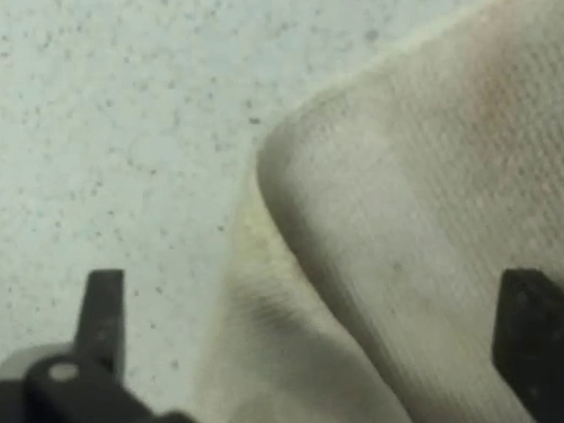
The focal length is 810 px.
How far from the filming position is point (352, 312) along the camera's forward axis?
19.9 cm

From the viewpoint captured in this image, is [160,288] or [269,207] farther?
[160,288]

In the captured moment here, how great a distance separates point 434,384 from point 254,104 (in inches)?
3.14

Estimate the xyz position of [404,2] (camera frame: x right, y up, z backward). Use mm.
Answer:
(25, 44, -177)

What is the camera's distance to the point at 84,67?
0.22 metres

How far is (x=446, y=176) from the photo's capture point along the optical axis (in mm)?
185

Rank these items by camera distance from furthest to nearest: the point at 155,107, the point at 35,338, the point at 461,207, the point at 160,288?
the point at 35,338 > the point at 160,288 > the point at 155,107 > the point at 461,207

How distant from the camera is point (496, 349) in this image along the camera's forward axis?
0.568ft

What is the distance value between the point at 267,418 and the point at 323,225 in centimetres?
4.9

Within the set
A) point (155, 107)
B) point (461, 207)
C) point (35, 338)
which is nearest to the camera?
point (461, 207)

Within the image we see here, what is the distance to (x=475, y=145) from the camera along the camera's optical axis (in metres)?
0.18

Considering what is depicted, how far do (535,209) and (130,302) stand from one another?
116 millimetres

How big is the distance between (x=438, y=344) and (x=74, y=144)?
11.1 centimetres

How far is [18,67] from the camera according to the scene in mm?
226

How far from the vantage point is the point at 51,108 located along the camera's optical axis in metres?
0.23

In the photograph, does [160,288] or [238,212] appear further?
[160,288]

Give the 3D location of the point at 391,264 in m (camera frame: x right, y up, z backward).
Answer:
(0.025, -0.012, -0.197)

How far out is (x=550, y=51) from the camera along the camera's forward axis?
0.16m

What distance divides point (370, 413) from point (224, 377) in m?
0.04

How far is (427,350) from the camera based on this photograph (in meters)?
0.20

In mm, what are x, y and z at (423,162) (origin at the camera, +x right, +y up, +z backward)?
(30, 11, -185)

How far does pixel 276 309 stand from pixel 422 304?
1.34 inches
